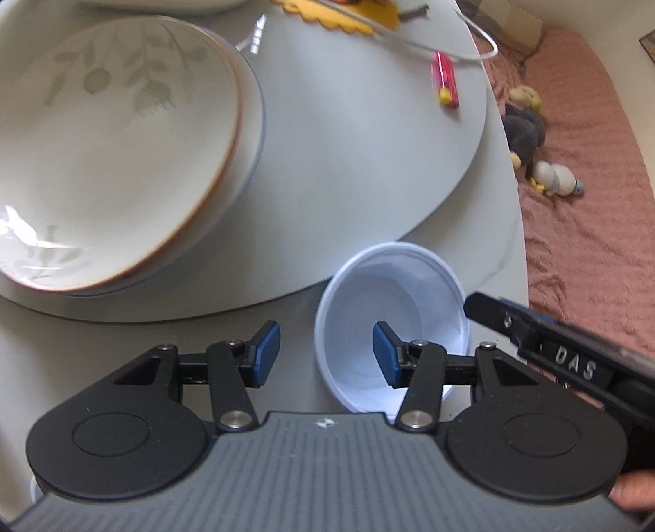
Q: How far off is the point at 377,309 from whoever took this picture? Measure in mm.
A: 208 mm.
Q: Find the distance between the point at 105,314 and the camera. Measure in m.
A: 0.142 m.
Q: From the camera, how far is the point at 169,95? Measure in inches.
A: 6.1 in.
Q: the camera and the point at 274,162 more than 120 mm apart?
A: Yes.
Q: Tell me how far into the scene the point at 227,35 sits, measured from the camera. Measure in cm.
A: 19.8 cm.
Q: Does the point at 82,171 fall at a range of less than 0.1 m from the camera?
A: No.
